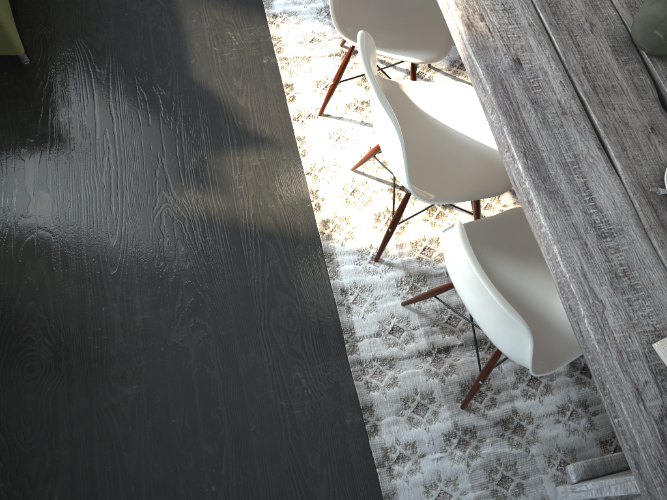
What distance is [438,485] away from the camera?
1748 millimetres

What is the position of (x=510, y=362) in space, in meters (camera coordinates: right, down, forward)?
(0.59, 0.38, 1.93)

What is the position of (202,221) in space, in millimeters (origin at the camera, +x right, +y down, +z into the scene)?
(-470, -104, 2078)

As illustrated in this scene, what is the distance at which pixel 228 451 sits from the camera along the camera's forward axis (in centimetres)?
175

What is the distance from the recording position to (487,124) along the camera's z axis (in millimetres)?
1843

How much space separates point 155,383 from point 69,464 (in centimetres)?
32

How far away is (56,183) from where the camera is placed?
6.88 ft

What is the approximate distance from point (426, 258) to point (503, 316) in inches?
31.7

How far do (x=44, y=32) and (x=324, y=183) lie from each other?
4.44 feet

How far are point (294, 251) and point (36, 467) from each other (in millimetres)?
1033

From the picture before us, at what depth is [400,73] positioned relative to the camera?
2443 mm

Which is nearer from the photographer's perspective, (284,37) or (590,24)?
(590,24)

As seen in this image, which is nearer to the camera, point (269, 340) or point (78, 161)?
point (269, 340)

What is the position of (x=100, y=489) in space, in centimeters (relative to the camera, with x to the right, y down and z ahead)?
(-68, 70, 168)

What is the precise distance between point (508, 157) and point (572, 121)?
19 cm

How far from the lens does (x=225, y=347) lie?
6.18 feet

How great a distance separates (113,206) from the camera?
6.81 feet

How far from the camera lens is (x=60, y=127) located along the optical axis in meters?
2.20

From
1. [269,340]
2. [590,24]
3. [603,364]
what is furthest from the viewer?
[269,340]

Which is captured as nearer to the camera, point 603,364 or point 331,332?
point 603,364

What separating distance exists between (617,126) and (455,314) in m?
0.84

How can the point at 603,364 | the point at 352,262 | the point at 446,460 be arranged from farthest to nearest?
the point at 352,262 > the point at 446,460 > the point at 603,364

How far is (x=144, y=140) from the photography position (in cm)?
221
